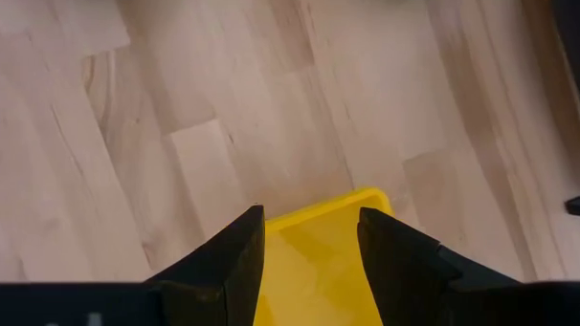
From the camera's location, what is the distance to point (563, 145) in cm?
28.6

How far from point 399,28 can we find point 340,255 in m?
0.204

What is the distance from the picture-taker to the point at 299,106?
0.854ft

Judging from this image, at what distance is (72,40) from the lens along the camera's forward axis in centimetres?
24.0

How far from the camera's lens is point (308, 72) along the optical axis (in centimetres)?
26.1

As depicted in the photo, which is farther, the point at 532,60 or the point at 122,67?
the point at 532,60

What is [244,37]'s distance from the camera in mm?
254

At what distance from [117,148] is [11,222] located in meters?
0.100

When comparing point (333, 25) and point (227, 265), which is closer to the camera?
point (227, 265)

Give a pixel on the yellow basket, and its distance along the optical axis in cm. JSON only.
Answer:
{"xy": [317, 262], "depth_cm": 26.5}

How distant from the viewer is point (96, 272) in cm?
24.5

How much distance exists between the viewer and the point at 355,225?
26.6 centimetres

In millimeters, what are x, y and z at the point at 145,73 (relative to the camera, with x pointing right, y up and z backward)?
(-117, 72, -246)

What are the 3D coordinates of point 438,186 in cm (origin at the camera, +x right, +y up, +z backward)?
(13.1, -2.1, -27.4)

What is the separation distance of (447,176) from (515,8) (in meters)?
0.165

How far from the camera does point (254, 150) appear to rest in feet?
0.843

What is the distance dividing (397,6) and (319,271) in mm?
239
